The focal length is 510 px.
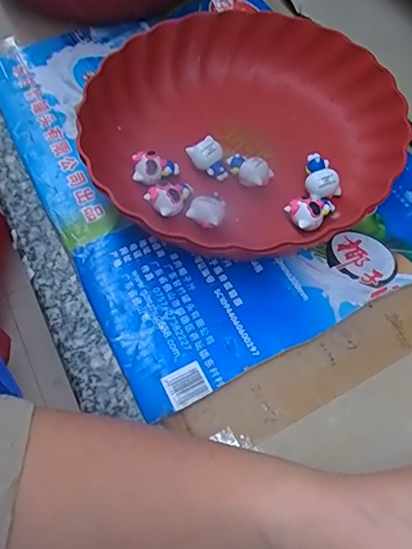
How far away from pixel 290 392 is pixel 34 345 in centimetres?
111.8

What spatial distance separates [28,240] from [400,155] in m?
0.288

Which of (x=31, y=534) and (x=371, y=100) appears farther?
(x=371, y=100)

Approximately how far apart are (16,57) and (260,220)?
12.11 inches

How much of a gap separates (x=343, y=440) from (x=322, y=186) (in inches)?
7.15

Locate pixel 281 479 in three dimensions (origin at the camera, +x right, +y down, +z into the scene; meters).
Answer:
(0.038, 0.103, 0.256)

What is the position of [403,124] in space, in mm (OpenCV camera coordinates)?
(149, -113, 370)

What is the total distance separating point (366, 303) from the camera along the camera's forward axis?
0.355 meters

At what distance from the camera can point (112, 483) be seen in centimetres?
25.5

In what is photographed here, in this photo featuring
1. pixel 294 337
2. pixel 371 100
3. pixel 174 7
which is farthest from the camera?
pixel 174 7

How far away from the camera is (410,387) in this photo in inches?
12.82

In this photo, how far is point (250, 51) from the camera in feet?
1.514

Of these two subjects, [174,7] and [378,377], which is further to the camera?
[174,7]

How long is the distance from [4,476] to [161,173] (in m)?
0.234

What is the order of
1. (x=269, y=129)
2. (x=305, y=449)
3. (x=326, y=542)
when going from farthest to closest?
(x=269, y=129), (x=305, y=449), (x=326, y=542)

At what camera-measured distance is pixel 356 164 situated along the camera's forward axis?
0.401 metres

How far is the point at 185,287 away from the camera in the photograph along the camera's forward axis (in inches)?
14.47

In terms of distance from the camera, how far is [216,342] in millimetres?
345

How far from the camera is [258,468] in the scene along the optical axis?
26.2cm

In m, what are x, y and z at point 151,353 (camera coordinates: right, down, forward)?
(-0.036, 0.052, 0.340)

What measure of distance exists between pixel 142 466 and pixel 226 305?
0.133m

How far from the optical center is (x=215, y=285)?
0.367 m

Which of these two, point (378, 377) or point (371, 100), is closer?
point (378, 377)
